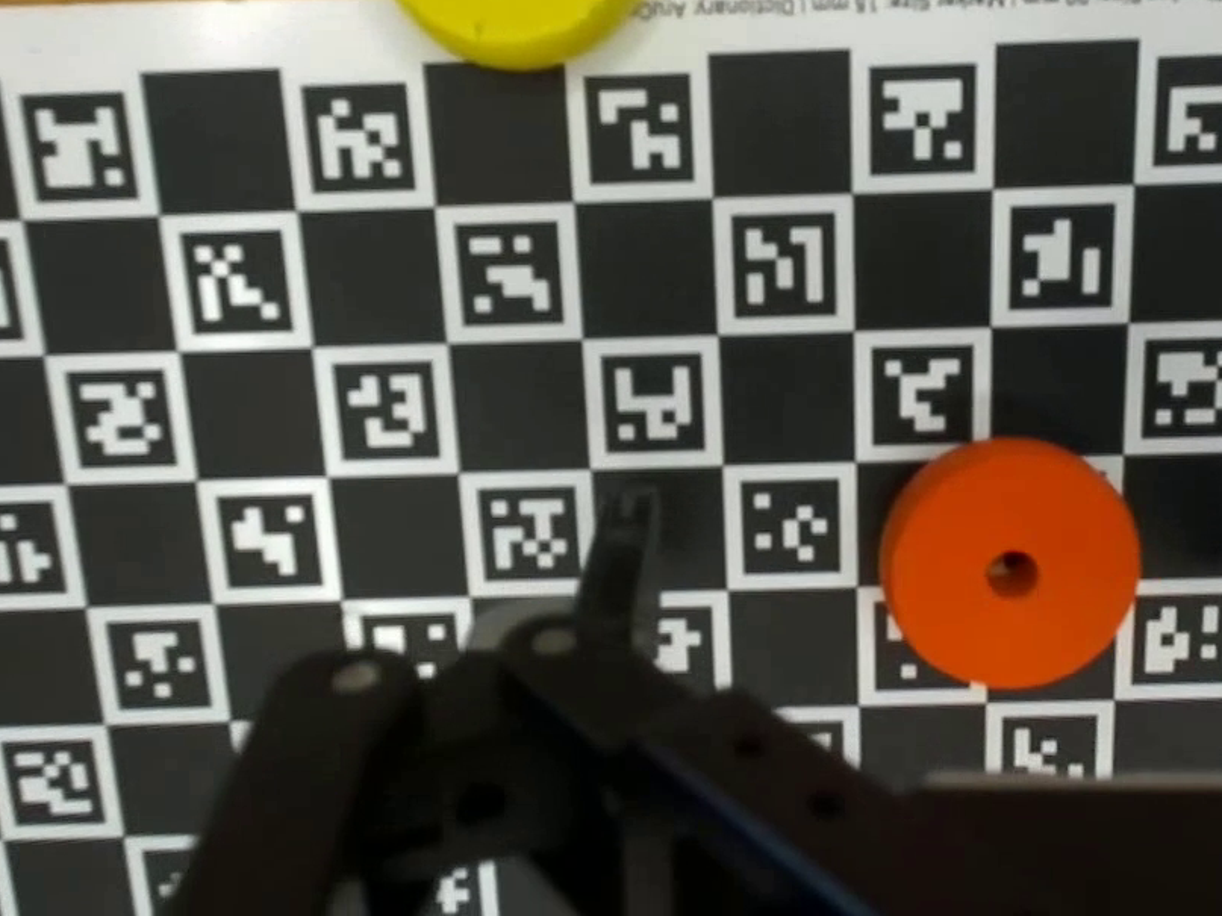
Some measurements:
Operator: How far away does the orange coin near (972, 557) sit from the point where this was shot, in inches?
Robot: about 6.2 in
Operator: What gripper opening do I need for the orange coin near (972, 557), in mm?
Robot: about 37 mm
